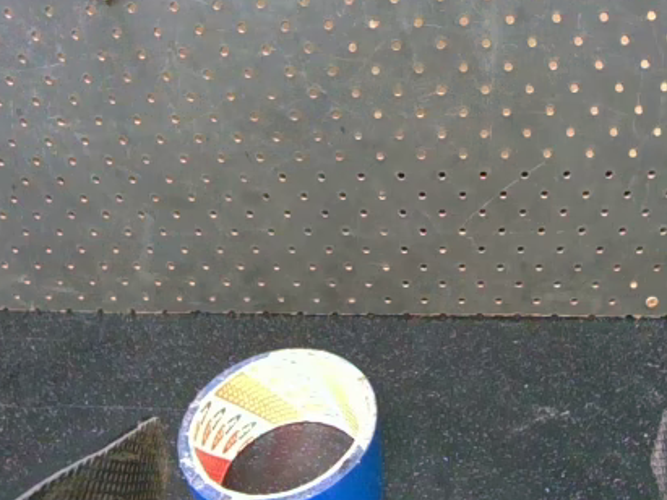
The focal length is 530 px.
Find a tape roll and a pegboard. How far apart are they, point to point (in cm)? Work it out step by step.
Tape roll: at (278, 431), depth ≈ 29.5 cm
Pegboard: at (516, 138), depth ≈ 32.0 cm
Offset across the image ≈ 21.7 cm
Depth offset = 32.0 − 29.5 = 2.5 cm
Straight-line distance = √(offset across the image² + depth offset²) = √(21.7² + 2.5²) = 21.8 cm
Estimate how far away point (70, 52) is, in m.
0.320
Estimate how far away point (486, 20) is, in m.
0.294
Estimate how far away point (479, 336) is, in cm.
35.8
